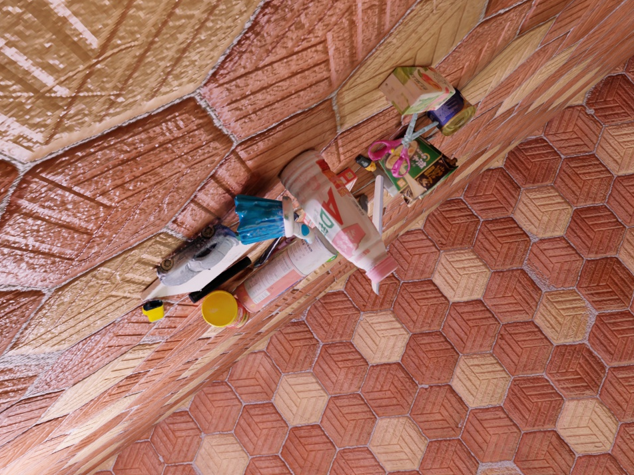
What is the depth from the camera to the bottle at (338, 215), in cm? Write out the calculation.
Edge pixels: (293, 158), (387, 276)
Physical size parallel to the image plane ~ 20.3 cm
Size in the image = sqrt((387 - 293)**2 + (276 - 158)**2) = 151 px
Focal length ~ 610 px
Depth = focal length * physical size / size in the image = 610 * 20.3 / 151 = 82.0 cm
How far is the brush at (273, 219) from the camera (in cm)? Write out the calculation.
Edge pixels: (236, 230), (310, 230)
Physical size parallel to the image plane ~ 10.8 cm
Size in the image = 310 - 236 = 74 px
Depth = focal length * physical size / size in the image = 610 * 10.8 / 74 = 89.0 cm
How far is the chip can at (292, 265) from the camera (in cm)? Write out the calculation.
Edge pixels: (239, 301), (327, 240)
Physical size parallel to the image plane ~ 21.7 cm
Size in the image = sqrt((327 - 239)**2 + (301 - 240)**2) = 107 px
Depth = focal length * physical size / size in the image = 610 * 21.7 / 107 = 123.7 cm
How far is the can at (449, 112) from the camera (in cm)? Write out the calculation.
Edge pixels: (442, 133), (476, 106)
Physical size parallel to the image plane ~ 8.0 cm
Size in the image = sqrt((476 - 442)**2 + (133 - 106)**2) = 43 px
Depth = focal length * physical size / size in the image = 610 * 8.0 / 43 = 113.5 cm
